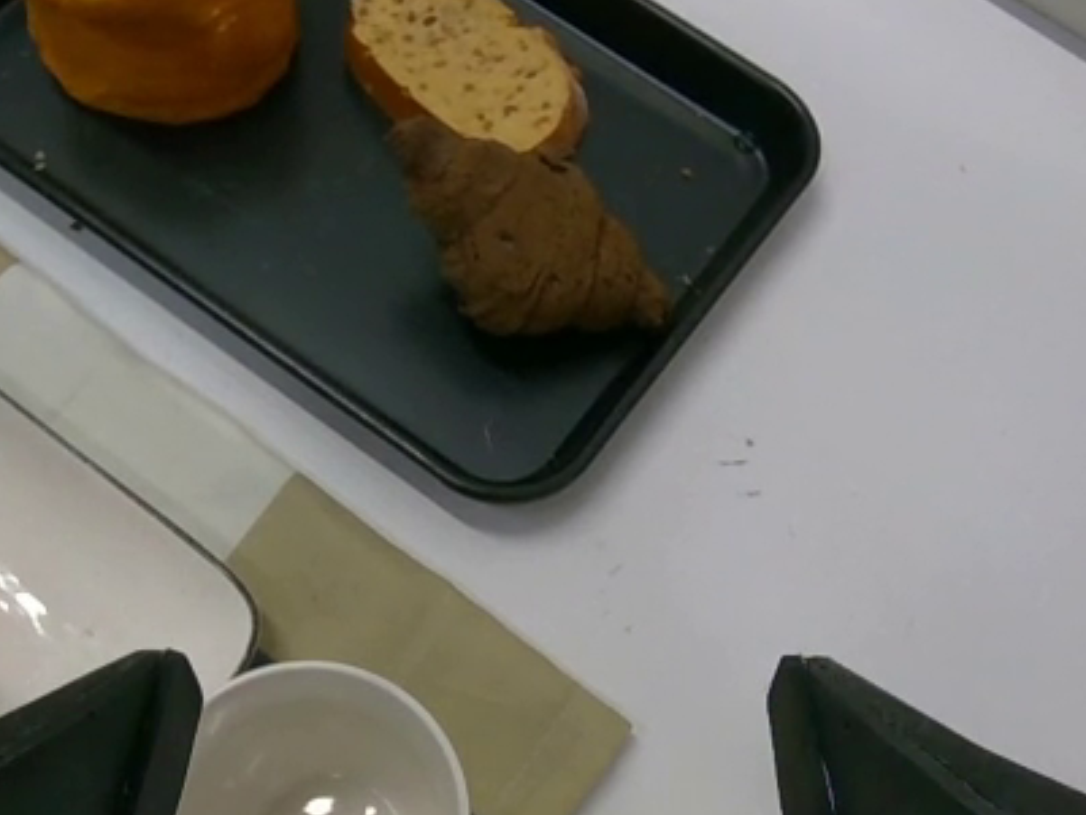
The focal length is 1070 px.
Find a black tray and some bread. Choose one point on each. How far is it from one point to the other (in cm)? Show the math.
Black tray: pixel (269, 212), depth ≈ 43.1 cm
Bread: pixel (437, 47), depth ≈ 44.2 cm
Gap across the image ≈ 9.9 cm
Depth gap = 44.2 − 43.1 = 1.1 cm
Straight-line distance = √(gap across the image² + depth gap²) = √(9.9² + 1.1²) = 10.0 cm
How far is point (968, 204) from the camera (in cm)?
47.1
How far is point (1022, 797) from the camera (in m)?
0.09
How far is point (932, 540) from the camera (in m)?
0.41
